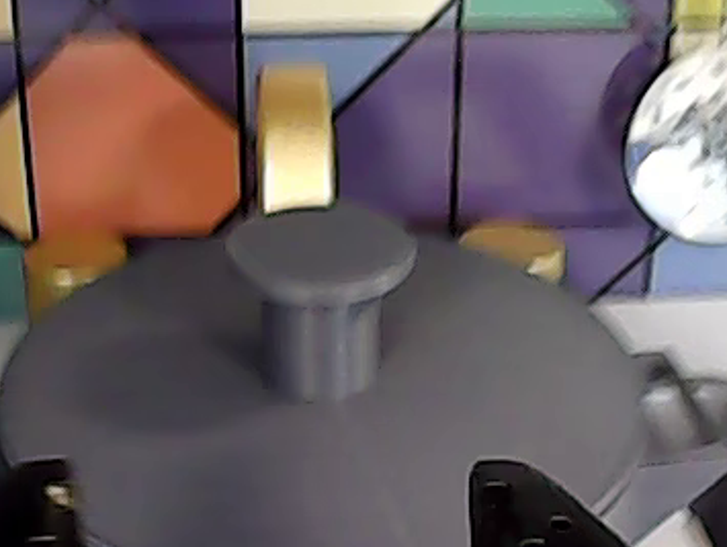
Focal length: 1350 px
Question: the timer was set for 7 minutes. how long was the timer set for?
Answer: 7 minutes

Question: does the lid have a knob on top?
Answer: yes, there's a knob sticking up from it.

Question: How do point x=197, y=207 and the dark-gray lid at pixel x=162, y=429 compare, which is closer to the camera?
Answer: Pretty sure it's the dark-gray lid at pixel x=162, y=429.

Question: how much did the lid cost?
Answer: i can't tell its price from a photo.

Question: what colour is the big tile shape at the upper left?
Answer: orange

